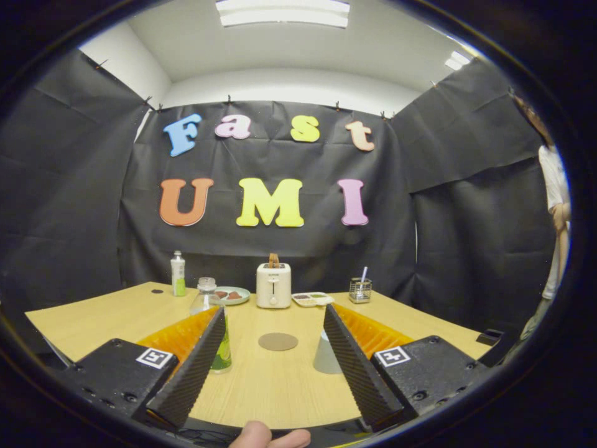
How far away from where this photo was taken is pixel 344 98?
4.184 ft

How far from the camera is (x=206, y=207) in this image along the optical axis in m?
0.981

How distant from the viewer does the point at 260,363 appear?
289 millimetres

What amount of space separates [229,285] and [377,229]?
873 mm

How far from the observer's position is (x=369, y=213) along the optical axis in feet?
3.619

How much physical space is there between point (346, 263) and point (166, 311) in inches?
34.25

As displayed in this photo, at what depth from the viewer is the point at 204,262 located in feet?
3.016

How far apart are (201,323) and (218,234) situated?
0.925m

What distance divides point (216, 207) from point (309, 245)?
53.6cm

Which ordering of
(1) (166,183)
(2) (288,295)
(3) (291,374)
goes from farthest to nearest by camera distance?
(1) (166,183) → (2) (288,295) → (3) (291,374)

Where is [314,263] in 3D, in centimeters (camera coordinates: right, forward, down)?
(8.7, 100.7, 23.0)

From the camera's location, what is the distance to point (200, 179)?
3.298 feet

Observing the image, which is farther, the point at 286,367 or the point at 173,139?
the point at 173,139

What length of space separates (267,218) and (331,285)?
0.520 metres

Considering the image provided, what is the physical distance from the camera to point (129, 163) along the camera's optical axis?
882 millimetres

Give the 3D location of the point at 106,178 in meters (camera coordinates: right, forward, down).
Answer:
(-1.075, 0.709, -0.315)

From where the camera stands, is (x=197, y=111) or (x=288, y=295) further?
(x=197, y=111)

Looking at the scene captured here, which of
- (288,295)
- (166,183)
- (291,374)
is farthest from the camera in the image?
(166,183)

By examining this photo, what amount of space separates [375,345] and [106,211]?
1.270 metres

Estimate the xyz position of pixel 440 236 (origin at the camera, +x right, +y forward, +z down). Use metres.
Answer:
(0.799, 0.899, 0.069)

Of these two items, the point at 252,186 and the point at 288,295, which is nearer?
the point at 288,295

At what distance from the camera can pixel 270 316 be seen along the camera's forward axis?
0.577 m

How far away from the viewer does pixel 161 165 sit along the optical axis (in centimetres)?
98.2
